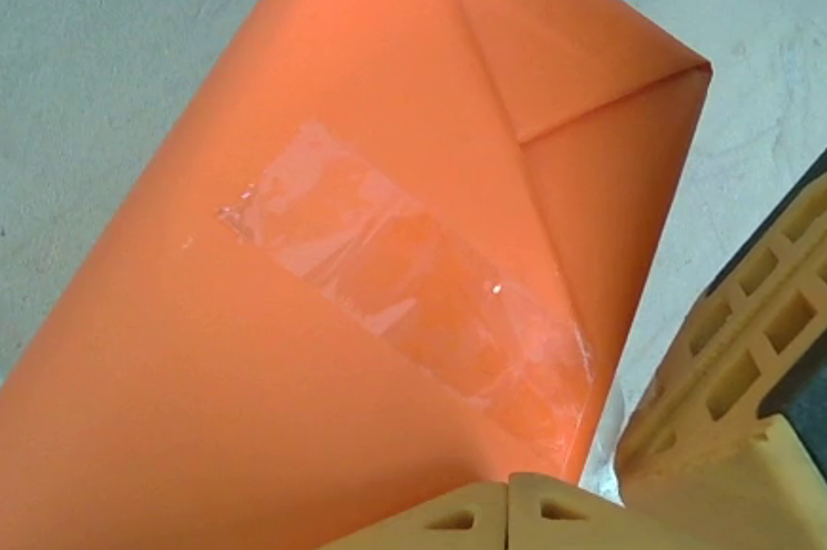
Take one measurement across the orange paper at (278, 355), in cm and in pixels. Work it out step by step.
Real size ≈ 5.4 cm
Endpoints: (100, 237), (465, 480)
Size in pixels = √((465 − 100)² + (480 − 237)²) = 438 px
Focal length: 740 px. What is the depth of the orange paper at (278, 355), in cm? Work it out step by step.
Distance from the camera = focal length × real size ÷ size in pixels = 740 × 5.4 ÷ 438 = 9.1 cm
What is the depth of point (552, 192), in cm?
10.5
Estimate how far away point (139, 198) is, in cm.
9.0
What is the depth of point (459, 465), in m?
0.091
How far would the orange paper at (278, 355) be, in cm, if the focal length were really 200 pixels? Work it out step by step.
Distance from the camera = focal length × real size ÷ size in pixels = 200 × 5.4 ÷ 438 = 2.5 cm
